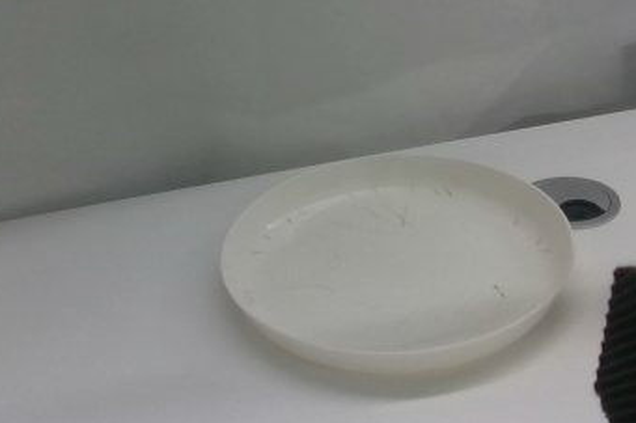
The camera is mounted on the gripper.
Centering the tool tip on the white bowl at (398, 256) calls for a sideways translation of 9 cm to the right.
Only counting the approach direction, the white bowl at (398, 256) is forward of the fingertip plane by 30 cm.
